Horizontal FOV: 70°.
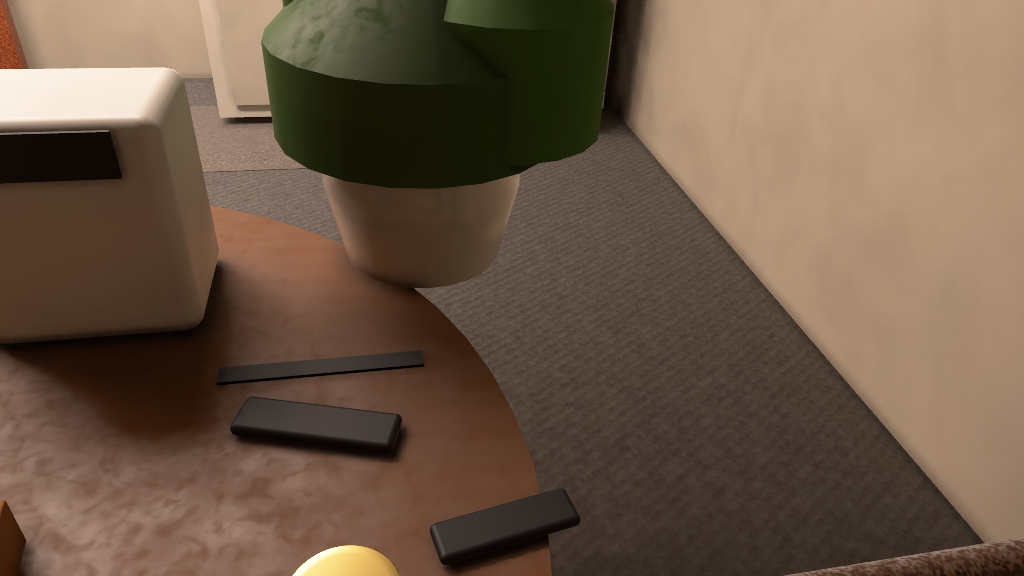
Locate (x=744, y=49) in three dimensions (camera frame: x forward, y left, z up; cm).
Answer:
(264.6, -84.6, 86.8)

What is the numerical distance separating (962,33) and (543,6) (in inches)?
51.59

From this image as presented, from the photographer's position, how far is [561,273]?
2623 millimetres

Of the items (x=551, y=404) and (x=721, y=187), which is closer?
(x=551, y=404)

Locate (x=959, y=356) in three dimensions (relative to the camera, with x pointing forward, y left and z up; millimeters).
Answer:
(1773, -1091, -167)

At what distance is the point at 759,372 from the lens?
7.285 feet

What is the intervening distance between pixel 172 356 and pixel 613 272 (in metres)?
1.858

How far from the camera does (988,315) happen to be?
5.517 feet

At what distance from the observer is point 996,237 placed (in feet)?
5.398

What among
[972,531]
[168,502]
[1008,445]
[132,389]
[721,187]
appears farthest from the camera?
[721,187]

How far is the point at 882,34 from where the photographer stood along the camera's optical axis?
1953 mm

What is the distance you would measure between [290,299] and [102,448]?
343 mm

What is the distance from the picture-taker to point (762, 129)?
8.419 ft

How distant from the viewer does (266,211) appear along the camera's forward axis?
2888 mm

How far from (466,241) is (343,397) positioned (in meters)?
0.313

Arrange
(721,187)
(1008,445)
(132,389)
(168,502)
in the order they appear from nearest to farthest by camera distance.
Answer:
(168,502)
(132,389)
(1008,445)
(721,187)

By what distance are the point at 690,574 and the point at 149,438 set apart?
1.217m

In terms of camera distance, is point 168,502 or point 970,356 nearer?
point 168,502

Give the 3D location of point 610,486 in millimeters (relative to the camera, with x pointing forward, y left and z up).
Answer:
(1823, -247, -498)

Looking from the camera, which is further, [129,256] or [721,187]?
[721,187]

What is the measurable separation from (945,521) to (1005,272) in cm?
62.9

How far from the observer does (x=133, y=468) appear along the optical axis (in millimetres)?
830

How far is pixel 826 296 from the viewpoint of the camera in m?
2.274
